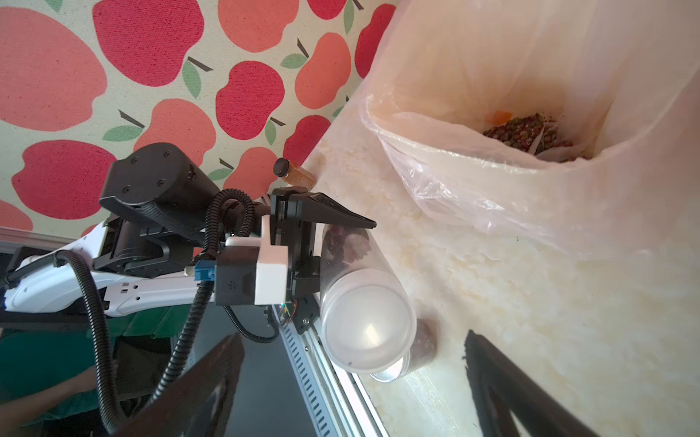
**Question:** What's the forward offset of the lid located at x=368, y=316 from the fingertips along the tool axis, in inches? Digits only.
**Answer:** 1.3

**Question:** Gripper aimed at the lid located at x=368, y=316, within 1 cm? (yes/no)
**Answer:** no

